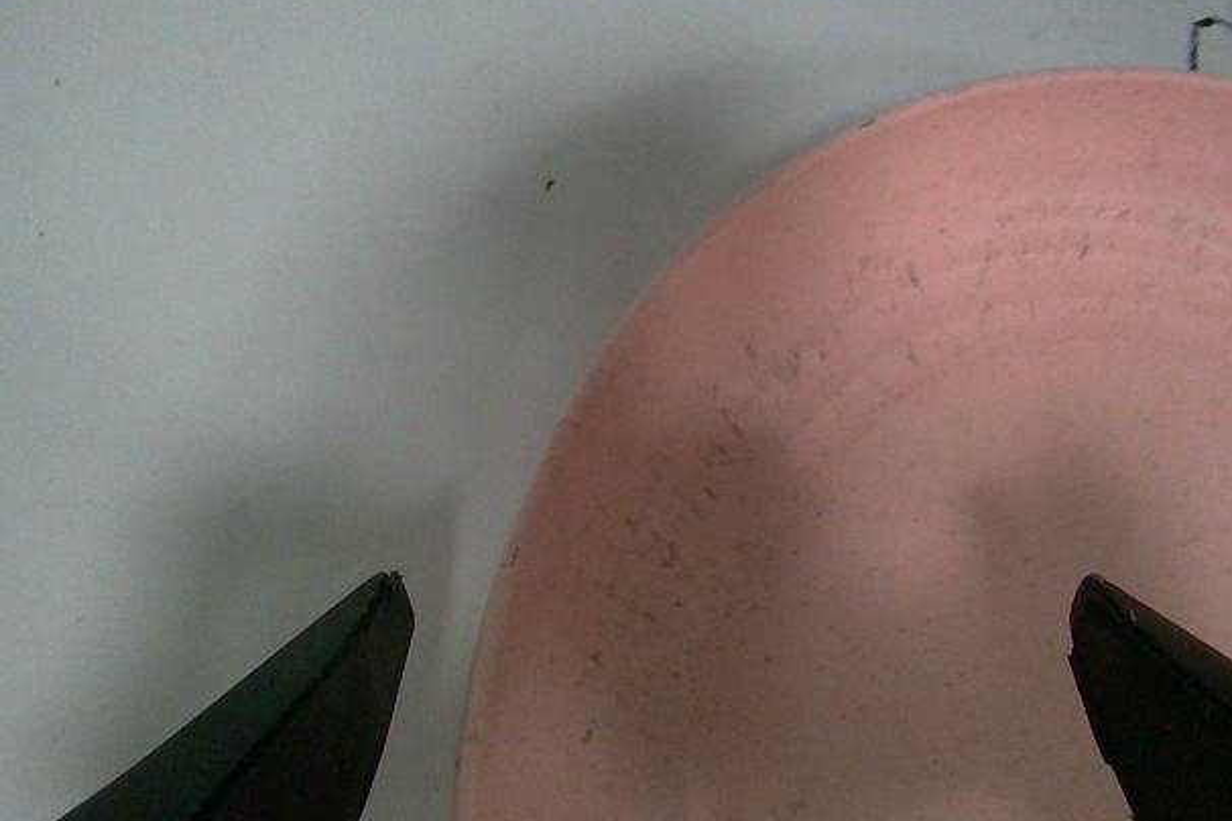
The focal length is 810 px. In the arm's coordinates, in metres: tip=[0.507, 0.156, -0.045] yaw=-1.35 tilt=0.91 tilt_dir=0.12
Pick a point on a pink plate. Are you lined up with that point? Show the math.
Pink plate: pixel (972, 366)
Spot straight below the gripper: (682, 608)
Error right in the image: about 0.052 m
Error up in the image: about 0.044 m
Image right, in the arm's axes = (cos(yaw), sin(yaw)) = (cos(-1.35), sin(-1.35)) = (0.219, -0.976)
Image up, in the arm's axes = (-sin(yaw), cos(yaw)) = (0.976, 0.219)
Move = error right * image right + error up * image up = 0.052 * (0.219, -0.976) + 0.044 * (0.976, 0.219) = (0.054, -0.041) m
Goal = tip + move = (0.507, 0.156) + (0.054, -0.041) = (0.561, 0.115) m
Length of the move = sqrt(0.054^2 + (-0.041)^2) = 0.068 m
Lined up (within 0.02 m)? 0.068 >= 0.02, so no
